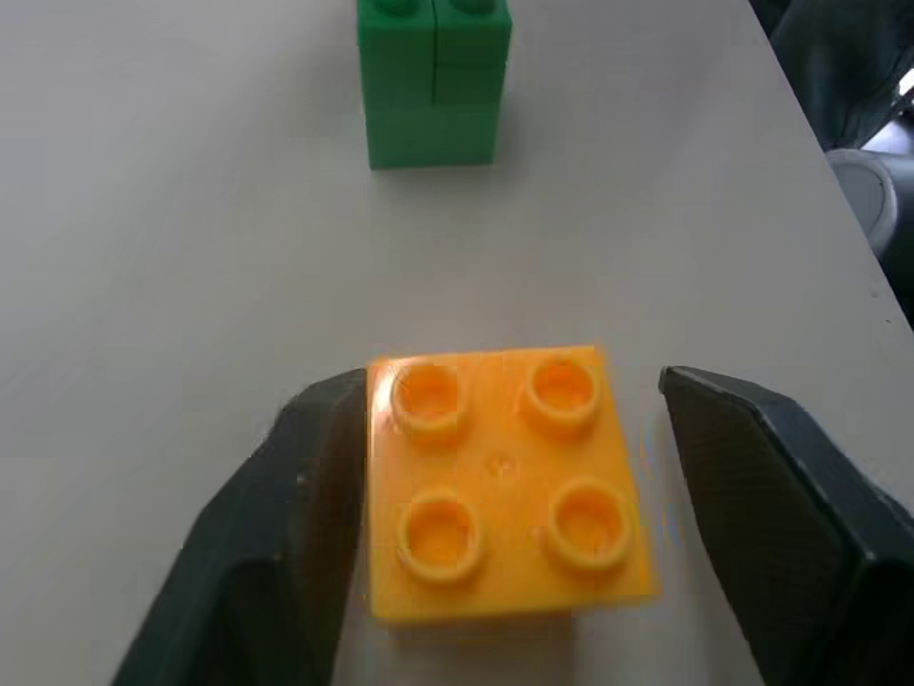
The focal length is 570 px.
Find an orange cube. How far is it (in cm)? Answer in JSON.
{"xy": [503, 496], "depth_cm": 7.5}
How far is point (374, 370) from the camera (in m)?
0.084
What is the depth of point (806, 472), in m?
0.063
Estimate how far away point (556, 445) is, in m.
0.079
